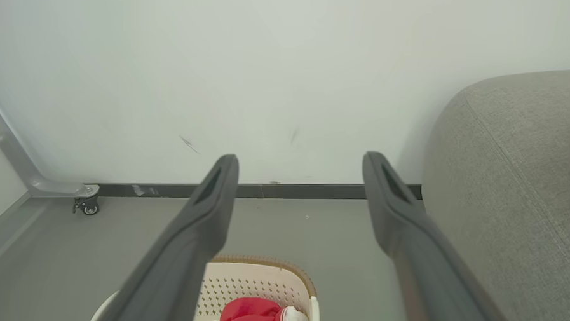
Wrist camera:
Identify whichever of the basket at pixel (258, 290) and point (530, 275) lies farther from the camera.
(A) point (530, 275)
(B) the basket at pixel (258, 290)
B

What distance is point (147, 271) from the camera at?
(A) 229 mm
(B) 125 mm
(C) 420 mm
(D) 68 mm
D

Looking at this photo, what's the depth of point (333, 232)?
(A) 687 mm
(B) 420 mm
A

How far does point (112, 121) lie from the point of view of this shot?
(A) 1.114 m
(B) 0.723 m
B

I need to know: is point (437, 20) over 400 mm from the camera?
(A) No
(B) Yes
B

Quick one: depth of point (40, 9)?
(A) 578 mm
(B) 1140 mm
A

